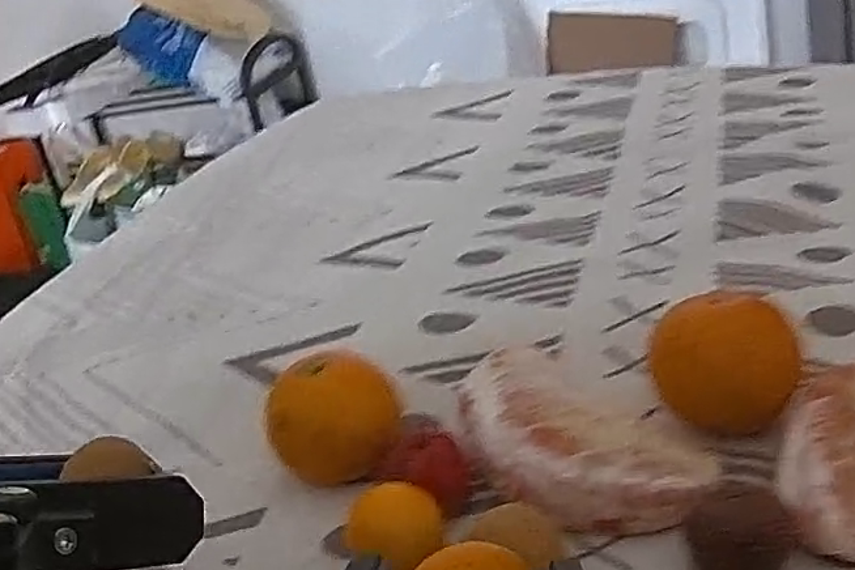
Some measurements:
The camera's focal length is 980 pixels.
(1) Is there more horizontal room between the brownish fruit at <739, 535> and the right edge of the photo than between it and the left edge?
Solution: No.
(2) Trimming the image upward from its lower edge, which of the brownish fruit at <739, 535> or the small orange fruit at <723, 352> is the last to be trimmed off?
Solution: The small orange fruit.
